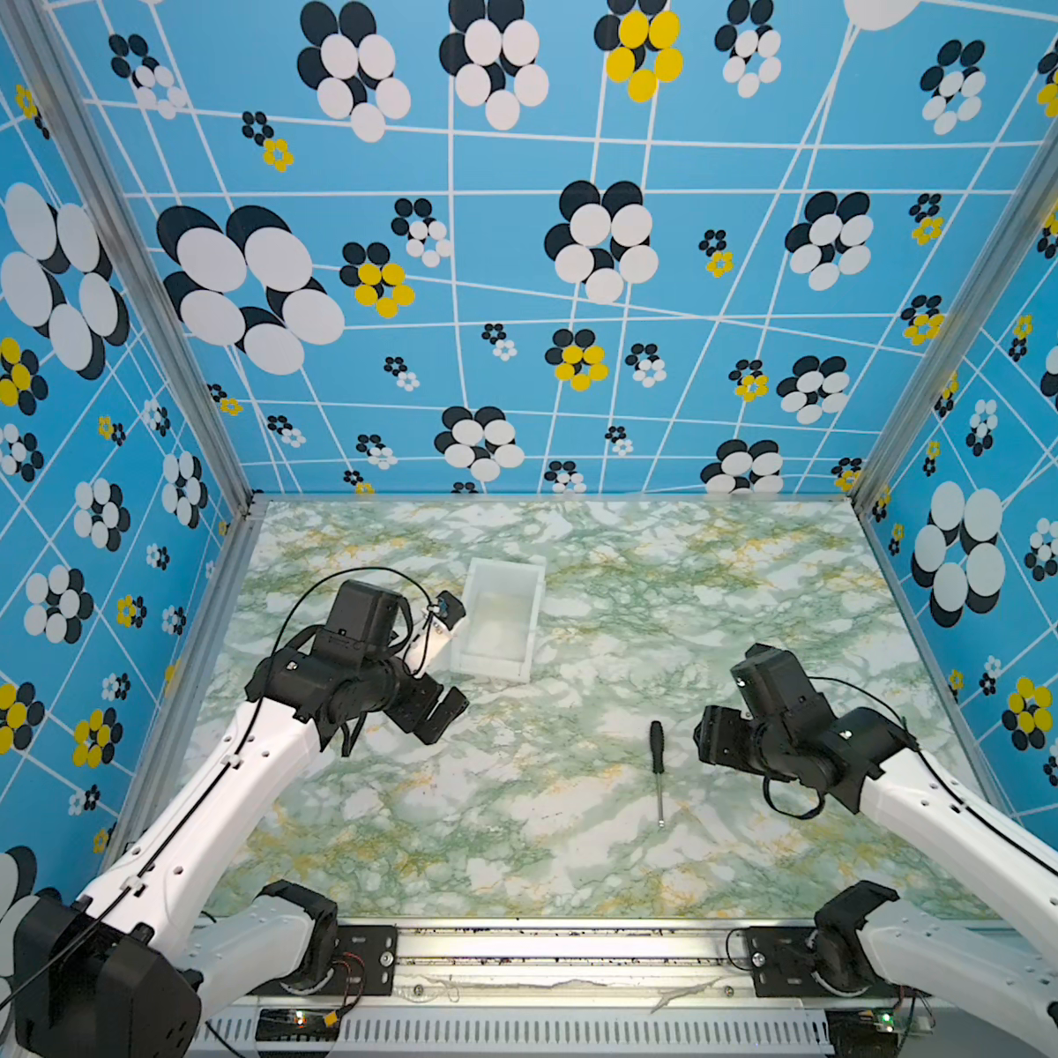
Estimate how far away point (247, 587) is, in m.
1.103
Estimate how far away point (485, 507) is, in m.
1.218
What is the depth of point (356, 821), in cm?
85.7
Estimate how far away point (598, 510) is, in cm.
121.7
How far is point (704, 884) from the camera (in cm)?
80.7
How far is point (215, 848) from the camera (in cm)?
44.7
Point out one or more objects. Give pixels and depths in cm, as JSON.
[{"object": "white plastic bin", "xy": [502, 597], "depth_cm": 107.8}]
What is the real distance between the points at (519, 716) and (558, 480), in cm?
48.9
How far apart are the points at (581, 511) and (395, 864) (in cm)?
67.1
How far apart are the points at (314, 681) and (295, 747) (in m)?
0.056
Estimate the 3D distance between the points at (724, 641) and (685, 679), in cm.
10.0
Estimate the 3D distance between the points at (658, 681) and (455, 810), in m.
0.354
